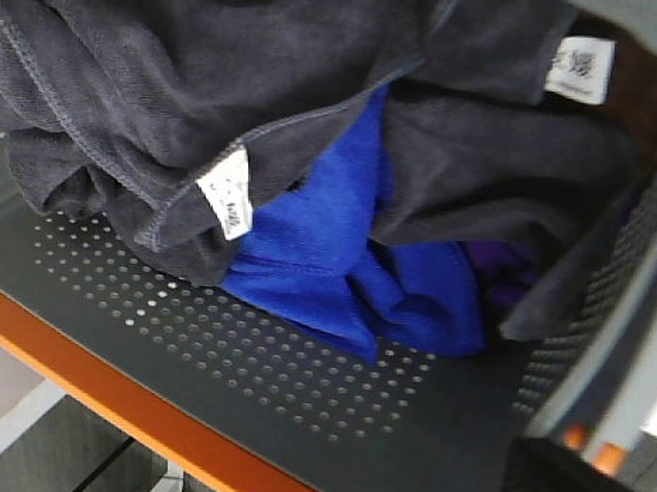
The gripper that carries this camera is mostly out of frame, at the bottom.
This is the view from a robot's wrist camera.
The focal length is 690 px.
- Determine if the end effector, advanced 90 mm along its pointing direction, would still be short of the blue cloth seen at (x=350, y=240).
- Yes.
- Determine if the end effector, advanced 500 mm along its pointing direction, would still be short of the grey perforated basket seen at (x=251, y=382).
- No.
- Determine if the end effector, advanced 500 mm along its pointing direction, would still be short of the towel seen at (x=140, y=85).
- No.
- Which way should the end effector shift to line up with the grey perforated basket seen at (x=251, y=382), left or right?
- Right.
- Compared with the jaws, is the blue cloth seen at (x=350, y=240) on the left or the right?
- Right.
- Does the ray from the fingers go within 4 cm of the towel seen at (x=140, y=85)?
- No.
